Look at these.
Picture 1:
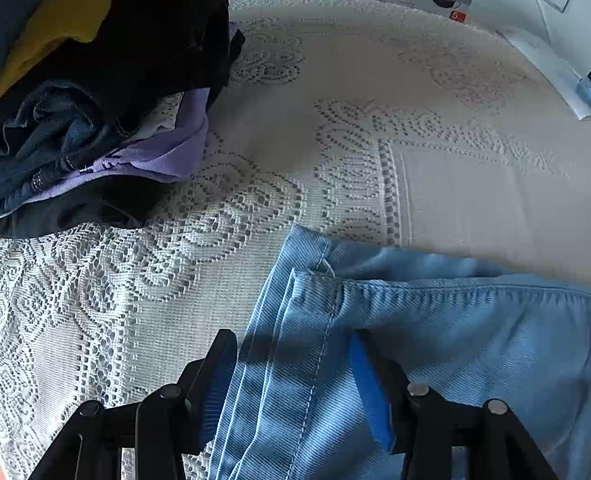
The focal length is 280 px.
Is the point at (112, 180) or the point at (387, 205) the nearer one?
point at (112, 180)
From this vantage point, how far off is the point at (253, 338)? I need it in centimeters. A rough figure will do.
11
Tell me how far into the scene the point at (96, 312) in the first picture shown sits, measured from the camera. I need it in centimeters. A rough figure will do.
12
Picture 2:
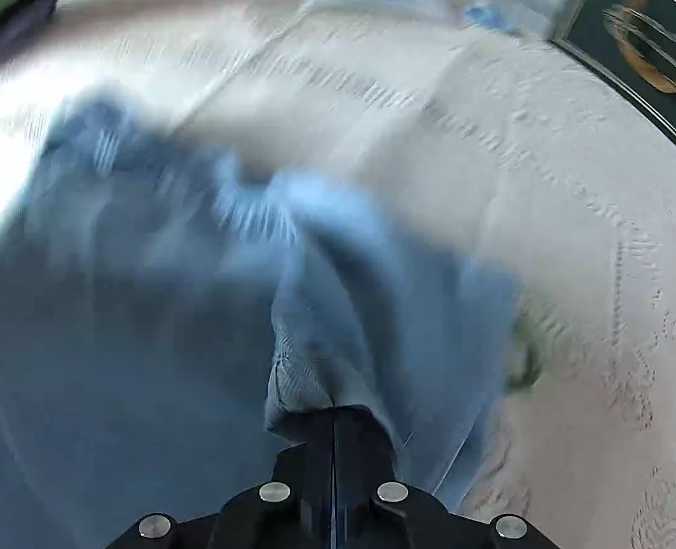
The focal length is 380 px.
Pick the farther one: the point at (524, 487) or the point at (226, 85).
point at (226, 85)
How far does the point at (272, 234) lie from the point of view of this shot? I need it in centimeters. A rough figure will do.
19
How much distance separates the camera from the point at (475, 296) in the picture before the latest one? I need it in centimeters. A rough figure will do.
11
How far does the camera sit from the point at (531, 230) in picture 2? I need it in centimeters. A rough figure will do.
22
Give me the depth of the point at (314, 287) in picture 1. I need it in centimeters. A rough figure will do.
12
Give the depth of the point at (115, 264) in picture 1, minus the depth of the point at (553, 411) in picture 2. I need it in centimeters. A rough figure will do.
-4
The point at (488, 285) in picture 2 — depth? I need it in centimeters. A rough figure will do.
16
